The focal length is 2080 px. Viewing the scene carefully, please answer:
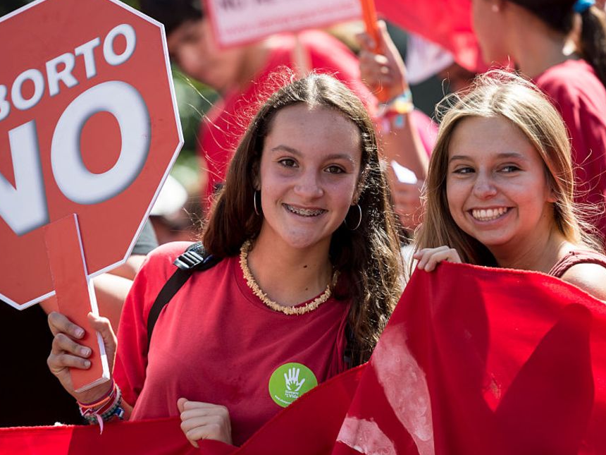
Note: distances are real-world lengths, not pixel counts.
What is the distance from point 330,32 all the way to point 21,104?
910 centimetres

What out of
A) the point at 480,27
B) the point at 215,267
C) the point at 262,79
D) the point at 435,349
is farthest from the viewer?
the point at 262,79

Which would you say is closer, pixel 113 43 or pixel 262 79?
pixel 113 43

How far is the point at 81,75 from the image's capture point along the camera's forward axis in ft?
17.2

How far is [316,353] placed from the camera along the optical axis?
198 inches

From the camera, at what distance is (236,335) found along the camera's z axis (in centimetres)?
520

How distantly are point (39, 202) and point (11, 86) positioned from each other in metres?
0.34

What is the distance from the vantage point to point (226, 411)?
16.1 ft

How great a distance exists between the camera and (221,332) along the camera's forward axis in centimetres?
520

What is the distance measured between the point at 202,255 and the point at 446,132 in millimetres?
727

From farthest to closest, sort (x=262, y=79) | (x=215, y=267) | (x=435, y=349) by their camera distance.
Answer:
(x=262, y=79)
(x=215, y=267)
(x=435, y=349)

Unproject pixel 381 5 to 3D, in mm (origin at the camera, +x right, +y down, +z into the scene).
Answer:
(322, -909, 8532)

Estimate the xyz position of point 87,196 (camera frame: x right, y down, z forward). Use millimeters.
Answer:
(-529, -76, 5118)

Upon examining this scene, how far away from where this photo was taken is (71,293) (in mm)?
5075

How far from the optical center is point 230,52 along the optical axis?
10958 mm

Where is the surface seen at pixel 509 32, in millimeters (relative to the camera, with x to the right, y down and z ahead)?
(705, -665, 7101)

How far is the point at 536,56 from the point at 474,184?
2.00 metres

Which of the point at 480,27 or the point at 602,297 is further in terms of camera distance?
the point at 480,27

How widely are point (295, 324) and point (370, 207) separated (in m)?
0.56

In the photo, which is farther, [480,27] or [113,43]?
[480,27]

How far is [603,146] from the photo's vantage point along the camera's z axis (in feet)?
20.9

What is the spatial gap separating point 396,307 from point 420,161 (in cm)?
299

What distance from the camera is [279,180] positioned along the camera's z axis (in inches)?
209
